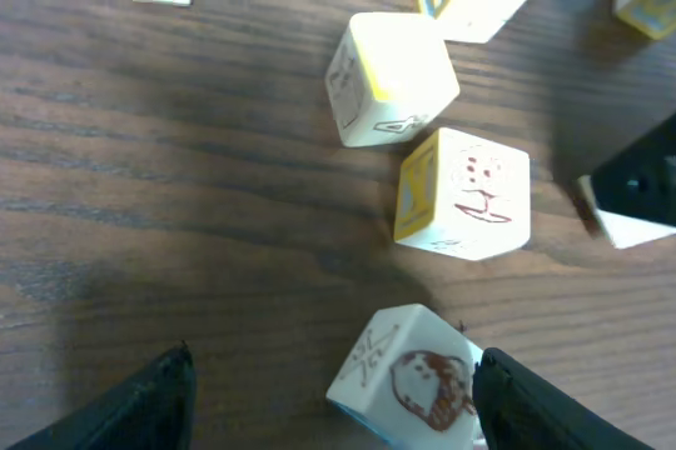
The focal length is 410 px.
**Question:** With a gradient filter shading the lower part of the frame, which of the brown-picture block seen at (414, 376) or the yellow-topped cube seen at (389, 75) receives heavier shading?
**Answer:** The brown-picture block

**Question:** With y measured upward from the image's bottom edge, which of the brown-picture block seen at (414, 376) or the yellow-topped cube seen at (389, 75) comes first when sorting by y descending?
**Answer:** The yellow-topped cube

